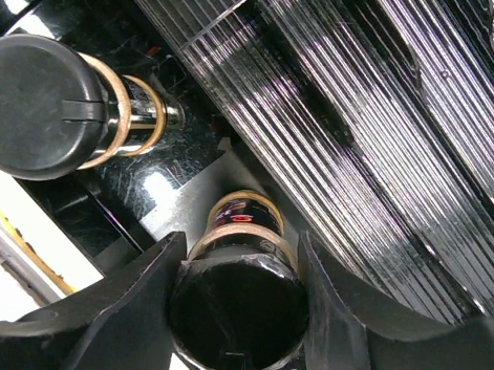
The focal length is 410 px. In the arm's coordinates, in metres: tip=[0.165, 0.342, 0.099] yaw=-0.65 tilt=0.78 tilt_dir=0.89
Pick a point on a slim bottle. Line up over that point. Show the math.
Slim bottle: at (240, 217)
Spot straight below the gripper: (242, 243)
Error right in the picture ≈ -0.001 m
Error up in the picture ≈ 0.007 m
Picture right, in the arm's axes = (cos(yaw), sin(yaw)) = (cos(-0.65), sin(-0.65)) = (0.796, -0.605)
Picture up, in the arm's axes = (-sin(yaw), cos(yaw)) = (0.605, 0.796)
Move = error right × picture right + error up × picture up = -0.001 × (0.796, -0.605) + 0.007 × (0.605, 0.796) = (0.003, 0.006) m
New position = tip + move = (0.165, 0.342) + (0.003, 0.006) = (0.168, 0.348) m
Distance to move = √(0.003² + 0.006²) = 0.007 m
Lined up already (within 0.02 m)? 0.007 < 0.02, so yes
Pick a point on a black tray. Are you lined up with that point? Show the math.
Black tray: at (427, 78)
Spot straight below the gripper: (242, 243)
Error right in the picture ≈ 0.095 m
Error up in the picture ≈ 0.072 m
Picture right, in the arm's axes = (cos(yaw), sin(yaw)) = (cos(-0.65), sin(-0.65)) = (0.796, -0.605)
Picture up, in the arm's axes = (-sin(yaw), cos(yaw)) = (0.605, 0.796)
Move = error right × picture right + error up × picture up = 0.095 × (0.796, -0.605) + 0.072 × (0.605, 0.796) = (0.119, 0.000) m
New position = tip + move = (0.165, 0.342) + (0.119, 0.000) = (0.284, 0.342) m
Distance to move = √(0.119² + 0.000²) = 0.119 m
Lined up (within 0.02 m)? 0.119 ≥ 0.02, so no
